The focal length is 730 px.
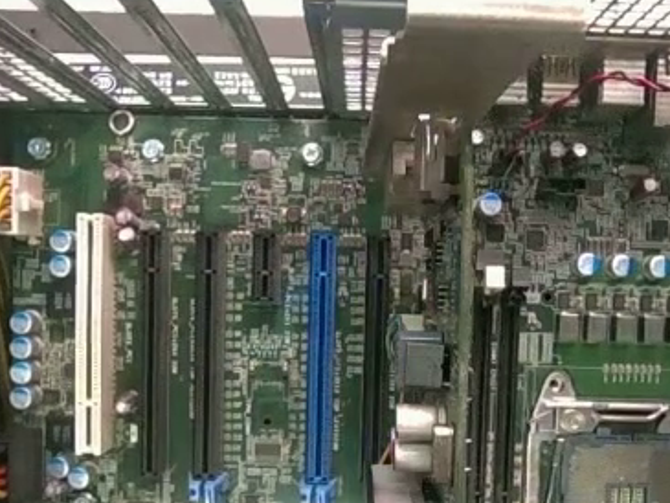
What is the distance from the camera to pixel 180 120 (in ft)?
0.89

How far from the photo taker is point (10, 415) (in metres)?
0.27

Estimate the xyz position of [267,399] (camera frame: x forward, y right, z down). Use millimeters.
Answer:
(265, -25, 55)

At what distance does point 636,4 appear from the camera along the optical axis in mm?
206

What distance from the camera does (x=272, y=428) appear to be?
0.868 feet

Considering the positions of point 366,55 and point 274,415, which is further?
point 274,415

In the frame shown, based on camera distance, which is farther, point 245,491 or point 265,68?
point 245,491

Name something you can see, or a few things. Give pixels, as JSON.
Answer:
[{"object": "gpu", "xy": [417, 424]}]

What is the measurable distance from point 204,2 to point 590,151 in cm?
15.7

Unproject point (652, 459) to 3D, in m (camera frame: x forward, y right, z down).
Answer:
(0.257, 0.118, 0.077)

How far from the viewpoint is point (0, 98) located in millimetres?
255

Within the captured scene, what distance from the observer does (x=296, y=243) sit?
0.27m

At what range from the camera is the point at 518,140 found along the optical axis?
0.864 ft

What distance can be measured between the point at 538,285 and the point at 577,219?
2.8cm

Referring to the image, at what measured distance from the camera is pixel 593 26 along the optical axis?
8.87 inches

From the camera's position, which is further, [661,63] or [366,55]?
[661,63]

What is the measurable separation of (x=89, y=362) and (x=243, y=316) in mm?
56

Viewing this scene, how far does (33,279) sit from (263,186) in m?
0.09
